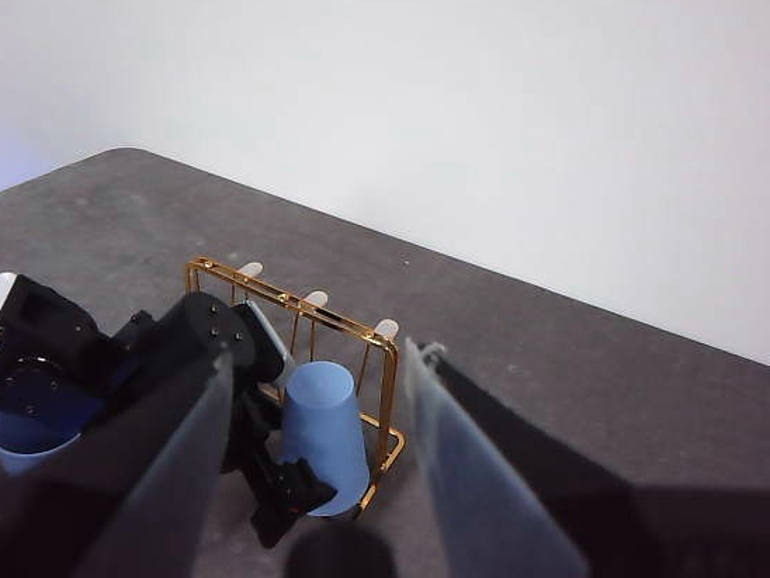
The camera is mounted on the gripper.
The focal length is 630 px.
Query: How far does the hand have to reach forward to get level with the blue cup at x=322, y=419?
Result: 28.4cm
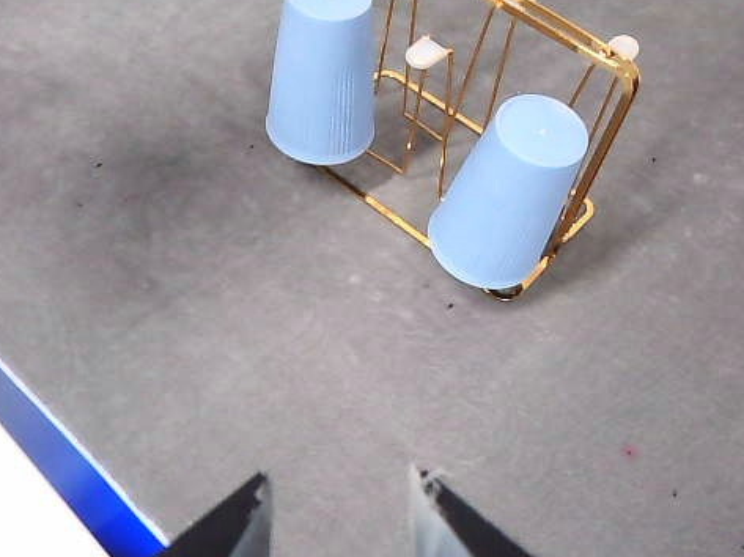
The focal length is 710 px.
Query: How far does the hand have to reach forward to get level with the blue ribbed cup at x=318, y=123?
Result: 40.6cm
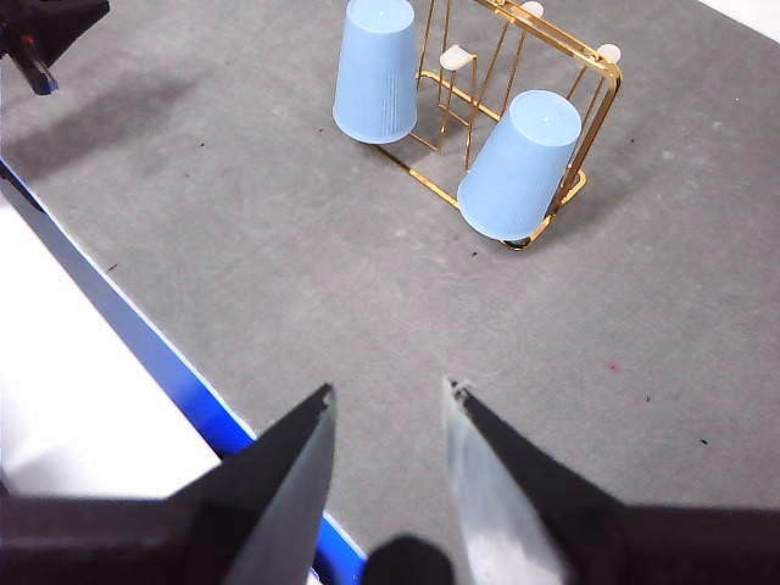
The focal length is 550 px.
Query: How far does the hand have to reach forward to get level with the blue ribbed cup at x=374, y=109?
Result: 40.4cm
